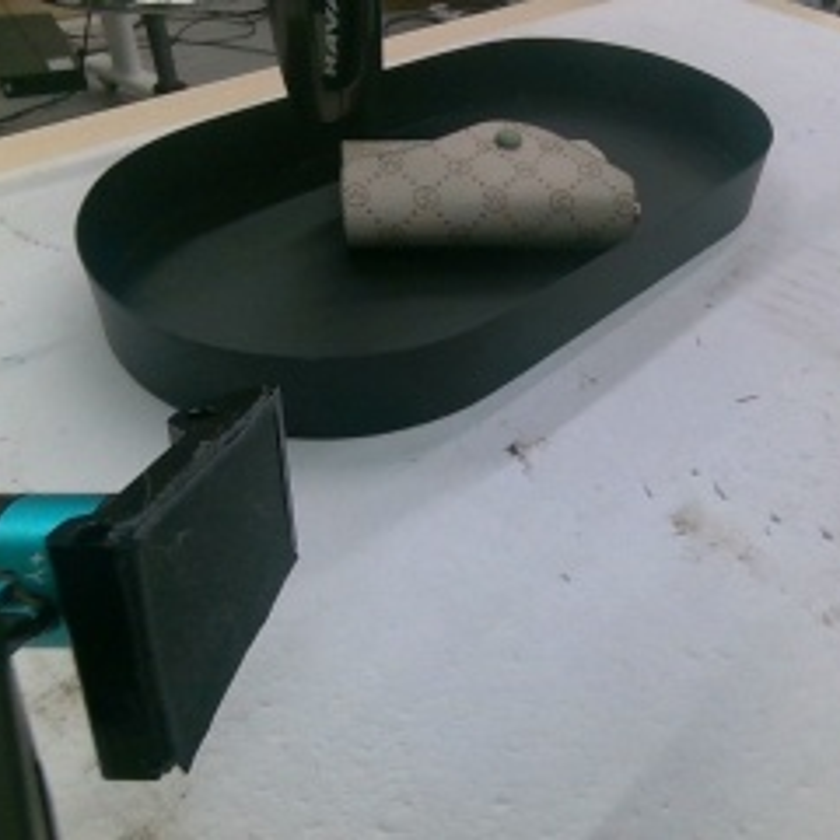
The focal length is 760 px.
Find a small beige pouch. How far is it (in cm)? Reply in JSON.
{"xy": [502, 183], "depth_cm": 27.5}
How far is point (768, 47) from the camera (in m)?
0.511
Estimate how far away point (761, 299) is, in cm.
28.8
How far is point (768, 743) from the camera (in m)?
0.164
